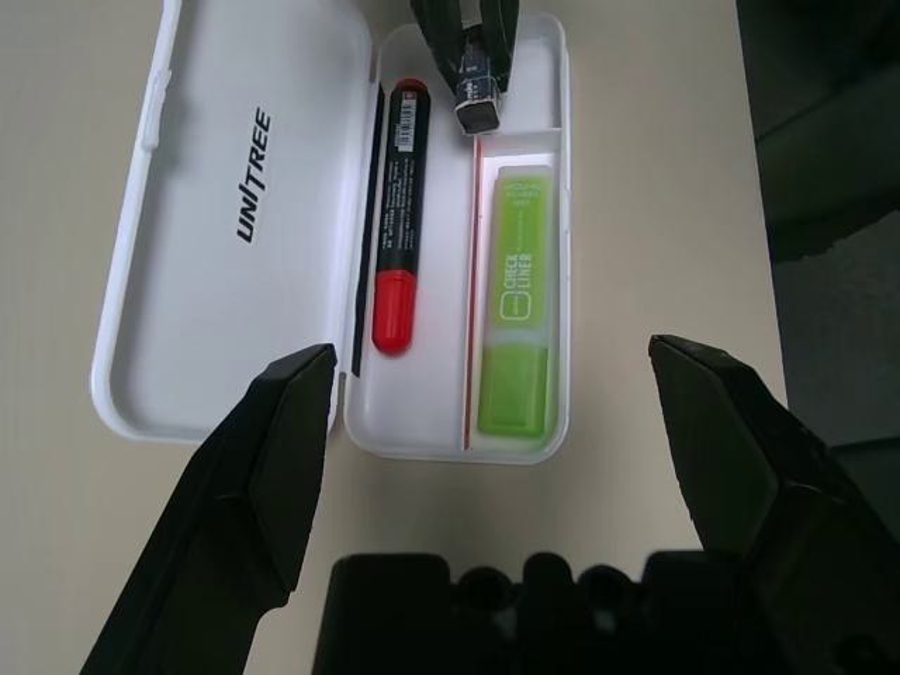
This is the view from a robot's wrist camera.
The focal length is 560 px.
1. gripper aperture needed for the marker at (411,101)?
17 millimetres
2. how long the lime-green highlighter at (521,319) is?
115 millimetres
